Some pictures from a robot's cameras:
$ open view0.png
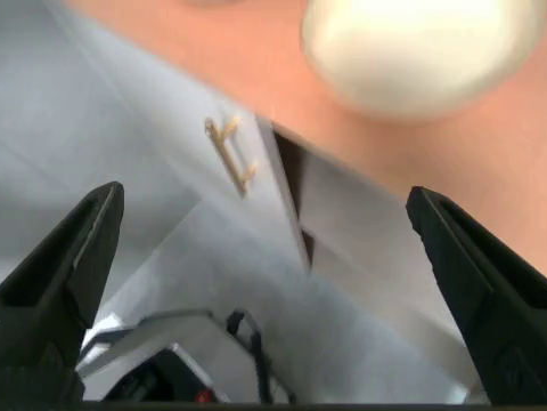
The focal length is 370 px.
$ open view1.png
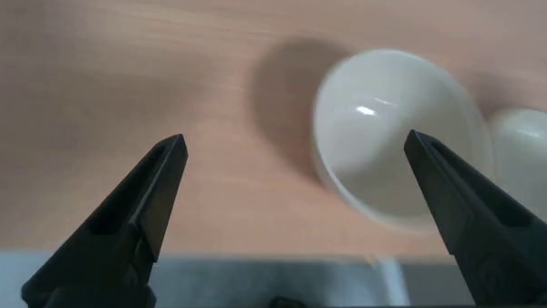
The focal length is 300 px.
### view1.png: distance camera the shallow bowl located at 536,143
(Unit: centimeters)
33.8 centimetres

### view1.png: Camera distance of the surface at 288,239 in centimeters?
23.3 centimetres

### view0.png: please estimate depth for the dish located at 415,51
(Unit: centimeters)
26.3 centimetres

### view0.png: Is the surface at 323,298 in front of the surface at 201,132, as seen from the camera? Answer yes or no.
no

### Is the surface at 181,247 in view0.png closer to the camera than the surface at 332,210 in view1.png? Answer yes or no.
no

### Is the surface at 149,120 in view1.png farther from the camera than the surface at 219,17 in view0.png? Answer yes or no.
no

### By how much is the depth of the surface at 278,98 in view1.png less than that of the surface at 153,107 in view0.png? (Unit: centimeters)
28.0 centimetres

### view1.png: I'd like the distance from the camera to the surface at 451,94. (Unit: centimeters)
25.6 centimetres

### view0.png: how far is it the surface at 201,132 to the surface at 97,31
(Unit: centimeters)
16.4 centimetres

